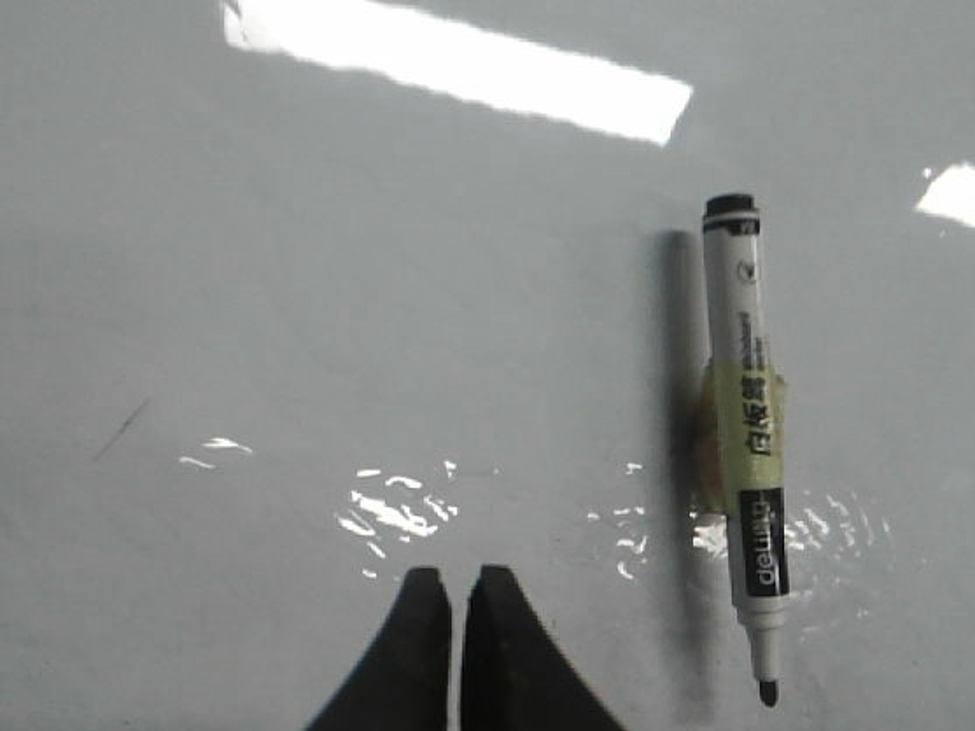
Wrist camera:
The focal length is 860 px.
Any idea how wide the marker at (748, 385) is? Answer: Around 1.5 centimeters, I'd say.
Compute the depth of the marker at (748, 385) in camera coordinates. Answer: That's 22.7 centimeters.
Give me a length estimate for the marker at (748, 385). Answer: Roughly 14.1 centimeters.
